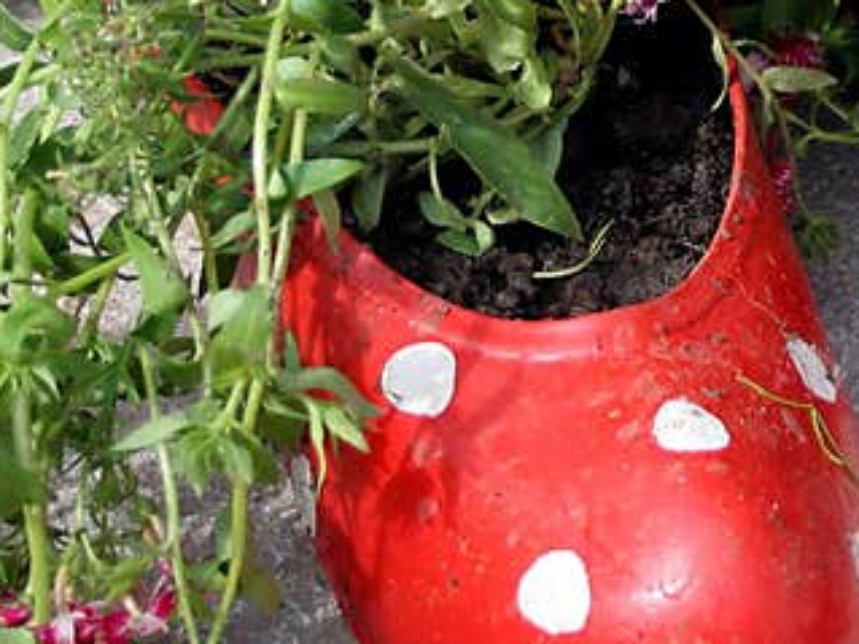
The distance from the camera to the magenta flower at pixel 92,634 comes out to 81.6 cm.
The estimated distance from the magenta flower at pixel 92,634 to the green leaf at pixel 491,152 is 11.5 cm.
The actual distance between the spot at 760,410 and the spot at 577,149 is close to 8.0 cm.
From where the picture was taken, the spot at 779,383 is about 85.7 cm away.
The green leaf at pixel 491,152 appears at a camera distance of 85.6 cm.
